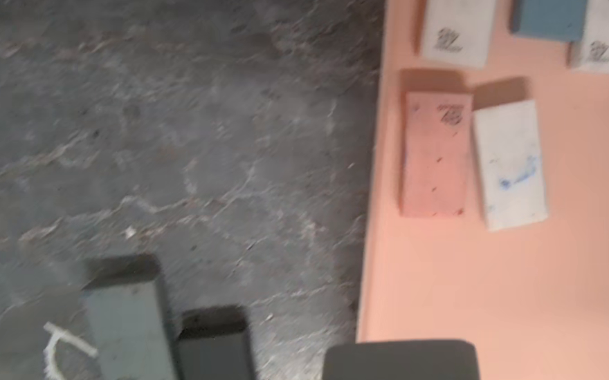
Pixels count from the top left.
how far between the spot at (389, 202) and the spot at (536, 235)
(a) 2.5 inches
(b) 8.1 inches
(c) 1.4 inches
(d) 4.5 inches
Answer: a
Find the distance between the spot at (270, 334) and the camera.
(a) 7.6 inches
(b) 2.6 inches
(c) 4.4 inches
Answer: a
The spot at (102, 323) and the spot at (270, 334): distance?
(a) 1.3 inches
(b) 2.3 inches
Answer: b
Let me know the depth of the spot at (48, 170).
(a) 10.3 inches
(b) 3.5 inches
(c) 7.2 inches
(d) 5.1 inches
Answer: c
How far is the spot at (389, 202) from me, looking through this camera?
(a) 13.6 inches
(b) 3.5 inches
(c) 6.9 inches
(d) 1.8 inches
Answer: c
